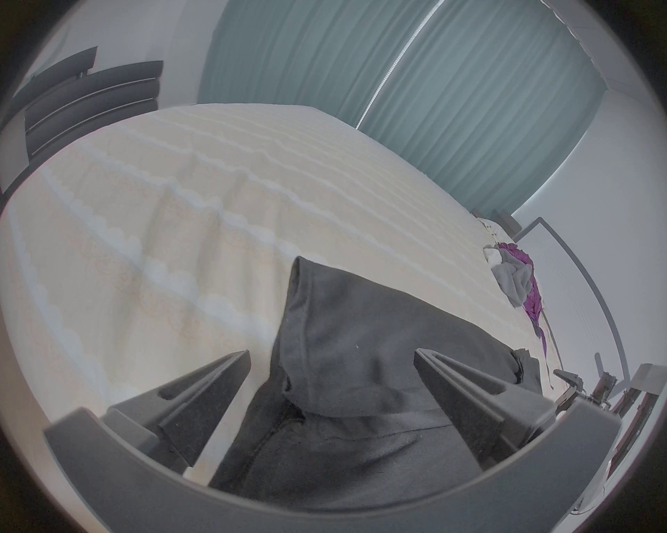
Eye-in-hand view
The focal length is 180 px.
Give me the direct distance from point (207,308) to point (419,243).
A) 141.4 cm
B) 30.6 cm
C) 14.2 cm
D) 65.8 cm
B) 30.6 cm

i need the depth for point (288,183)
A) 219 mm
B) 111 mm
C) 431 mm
A) 219 mm

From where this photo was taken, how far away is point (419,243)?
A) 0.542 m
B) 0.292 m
B) 0.292 m

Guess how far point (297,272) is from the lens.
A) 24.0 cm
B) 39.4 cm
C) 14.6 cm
C) 14.6 cm

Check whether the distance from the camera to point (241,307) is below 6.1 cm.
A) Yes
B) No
B) No

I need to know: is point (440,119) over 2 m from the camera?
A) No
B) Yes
A) No

